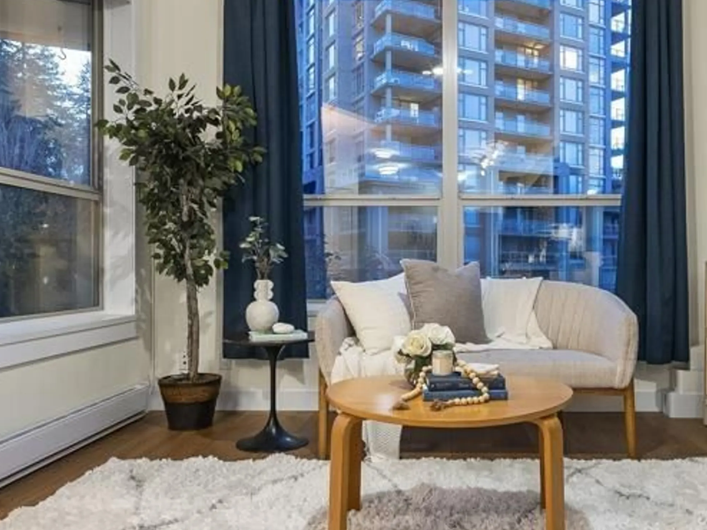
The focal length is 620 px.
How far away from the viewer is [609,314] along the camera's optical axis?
2642mm

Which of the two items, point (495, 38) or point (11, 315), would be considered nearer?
point (11, 315)

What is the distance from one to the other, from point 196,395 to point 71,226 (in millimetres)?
1058

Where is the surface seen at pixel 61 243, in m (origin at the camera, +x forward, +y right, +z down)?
(3.25, -1.41, -0.10)

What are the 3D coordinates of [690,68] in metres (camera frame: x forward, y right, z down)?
(3.33, 1.93, -1.12)

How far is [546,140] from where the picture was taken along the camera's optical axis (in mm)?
3636

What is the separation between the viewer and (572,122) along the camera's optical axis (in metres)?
3.61

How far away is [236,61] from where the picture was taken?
354 centimetres

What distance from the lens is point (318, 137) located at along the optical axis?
378 cm

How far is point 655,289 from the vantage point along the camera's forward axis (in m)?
3.16

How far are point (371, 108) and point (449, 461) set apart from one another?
2.18 metres

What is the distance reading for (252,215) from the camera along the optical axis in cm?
350

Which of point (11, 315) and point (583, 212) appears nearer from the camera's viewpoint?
point (11, 315)

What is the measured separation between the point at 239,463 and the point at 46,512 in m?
0.68

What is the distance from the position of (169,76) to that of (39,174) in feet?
3.33

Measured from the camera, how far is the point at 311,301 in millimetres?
3760

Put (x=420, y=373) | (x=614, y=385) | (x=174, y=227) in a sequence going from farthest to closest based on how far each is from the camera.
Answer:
(x=174, y=227)
(x=614, y=385)
(x=420, y=373)

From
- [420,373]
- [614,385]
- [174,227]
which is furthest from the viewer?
[174,227]

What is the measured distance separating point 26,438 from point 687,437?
2.87 meters

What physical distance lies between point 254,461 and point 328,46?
8.13ft

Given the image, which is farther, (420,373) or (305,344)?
(305,344)

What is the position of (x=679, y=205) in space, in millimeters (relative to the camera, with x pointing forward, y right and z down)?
(3181, 1782, -326)

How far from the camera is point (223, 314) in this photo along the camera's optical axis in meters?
3.53
